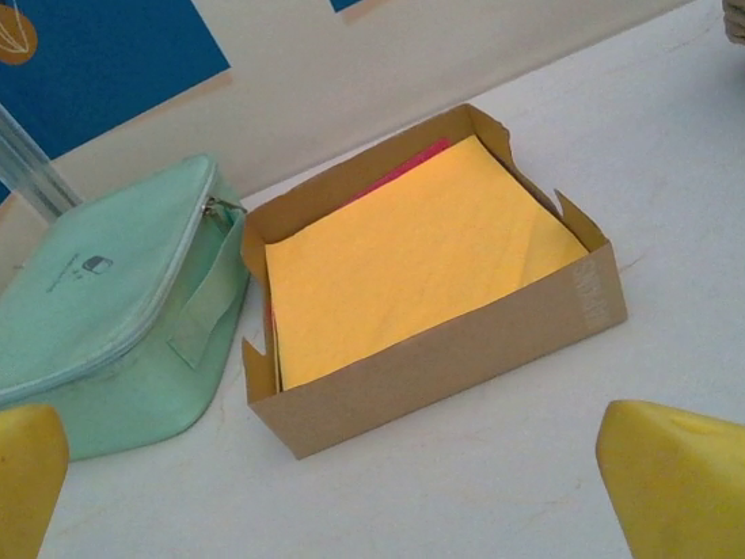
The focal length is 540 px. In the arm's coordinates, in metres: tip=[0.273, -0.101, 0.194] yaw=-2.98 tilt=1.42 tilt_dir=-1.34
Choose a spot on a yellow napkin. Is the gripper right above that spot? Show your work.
Yellow napkin: at (451, 236)
Going straight down, the gripper lands: below the image
Error right in the image ≈ 0.022 m
Error up in the image ≈ 0.248 m
Image right, in the arm's axes = (cos(yaw), sin(yaw)) = (cos(-2.98), sin(-2.98)) = (-0.987, -0.161)
Image up, in the arm's axes = (-sin(yaw), cos(yaw)) = (0.161, -0.987)
Move = error right × image right + error up × image up = 0.022 × (-0.987, -0.161) + 0.248 × (0.161, -0.987) = (0.018, -0.248) m
Target = tip + move = (0.273, -0.101) + (0.018, -0.248) = (0.291, -0.349) m
Length of the move = √(0.018² + (-0.248)²) = 0.249 m
Lined up (within 0.02 m)? 0.249 ≥ 0.02, so no
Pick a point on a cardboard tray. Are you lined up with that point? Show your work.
Cardboard tray: at (578, 301)
Going straight down, the gripper lands: below the image
Error right in the image ≈ 0.073 m
Error up in the image ≈ 0.145 m
Image right, in the arm's axes = (cos(yaw), sin(yaw)) = (cos(-2.98), sin(-2.98)) = (-0.987, -0.161)
Image up, in the arm's axes = (-sin(yaw), cos(yaw)) = (0.161, -0.987)
Move = error right × image right + error up × image up = 0.073 × (-0.987, -0.161) + 0.145 × (0.161, -0.987) = (-0.049, -0.155) m
Target = tip + move = (0.273, -0.101) + (-0.049, -0.155) = (0.224, -0.256) m
Length of the move = √((-0.049)² + (-0.155)²) = 0.163 m
Lined up (within 0.02 m)? 0.163 ≥ 0.02, so no
